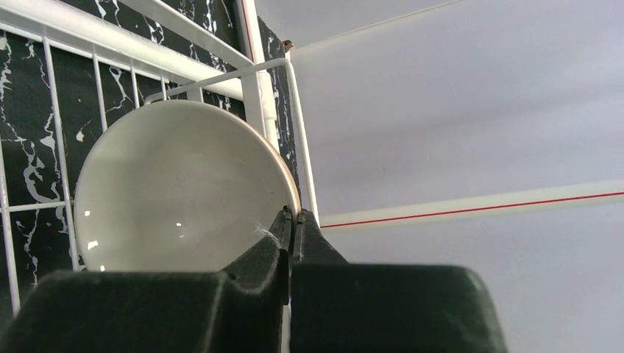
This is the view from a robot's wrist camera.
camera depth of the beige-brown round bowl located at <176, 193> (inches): 8
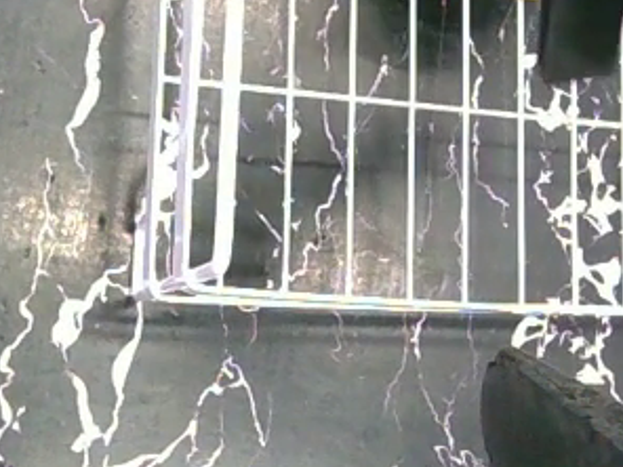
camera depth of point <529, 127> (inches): 18
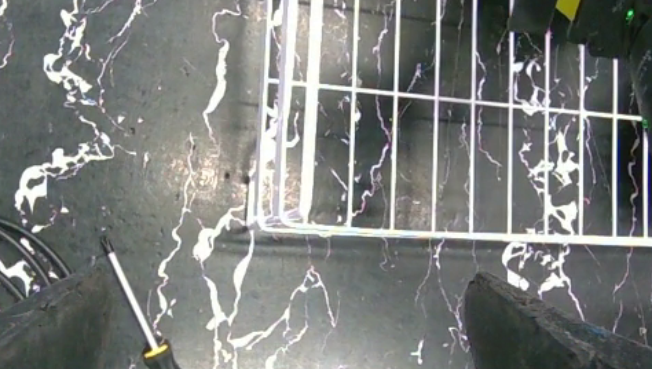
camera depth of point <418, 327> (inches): 16
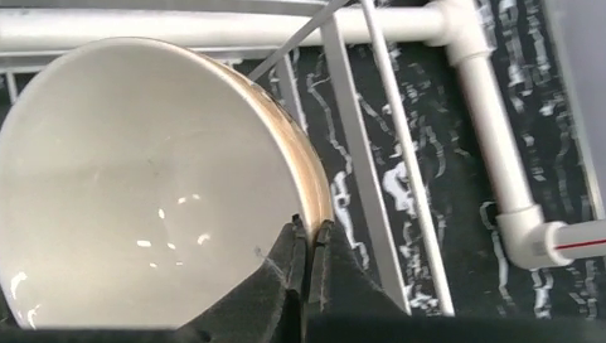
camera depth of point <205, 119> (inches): 8
